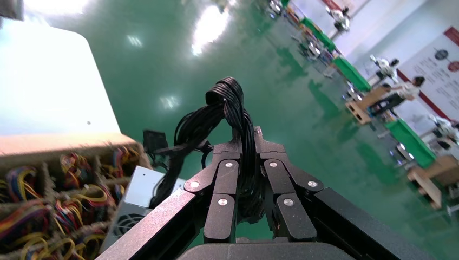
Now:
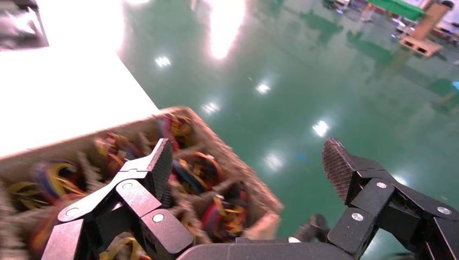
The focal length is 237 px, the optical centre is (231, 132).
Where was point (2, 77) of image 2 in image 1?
out of view
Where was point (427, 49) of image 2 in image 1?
[363, 117]
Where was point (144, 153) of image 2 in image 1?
[96, 172]
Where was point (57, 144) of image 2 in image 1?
[29, 153]
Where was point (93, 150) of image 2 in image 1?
[56, 165]
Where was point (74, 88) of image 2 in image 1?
[42, 72]
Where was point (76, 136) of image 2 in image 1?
[45, 149]
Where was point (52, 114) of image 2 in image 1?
[13, 93]
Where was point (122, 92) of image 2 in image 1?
[87, 89]
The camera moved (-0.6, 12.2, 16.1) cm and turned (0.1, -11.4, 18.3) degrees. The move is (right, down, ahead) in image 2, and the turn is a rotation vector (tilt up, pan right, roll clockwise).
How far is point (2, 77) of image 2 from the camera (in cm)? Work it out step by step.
Same point in image 1: out of view, so can't triangulate
Depth ≈ 70.3 cm
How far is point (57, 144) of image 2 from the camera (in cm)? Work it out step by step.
Same point in image 1: (29, 153)
Lens distortion: small
Corrected for the turn = (29, 153) rotated by (-0.1, 11.4, -18.3) degrees = (113, 198)
Disparity in x = 113 - 57 = 56 px
Pixels from centre = 113 - 231 = -118 px
Depth = (focal length · move right - pixels from centre · move ahead) / disparity = (237 · (-0.6) - (-118) · 16.1) / 56 = (-142.2 - (-1899.8)) / 56 = 1757.6 / 56 = 31.4 cm
